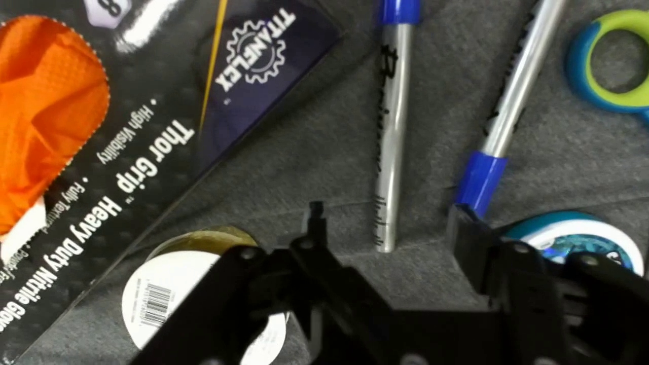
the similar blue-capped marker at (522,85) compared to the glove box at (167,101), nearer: The glove box.
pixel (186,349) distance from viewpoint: 7.9 cm.
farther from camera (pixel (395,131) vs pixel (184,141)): Pixel (395,131).
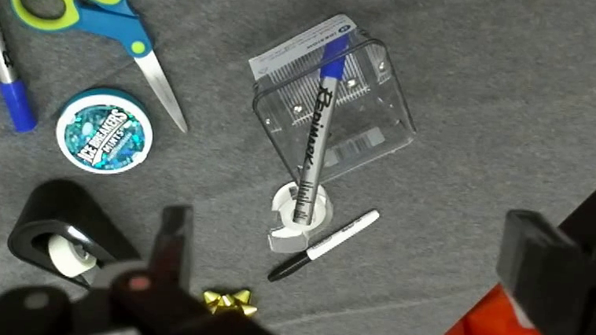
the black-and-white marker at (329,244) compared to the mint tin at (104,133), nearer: The mint tin.
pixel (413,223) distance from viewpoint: 64.2 cm.
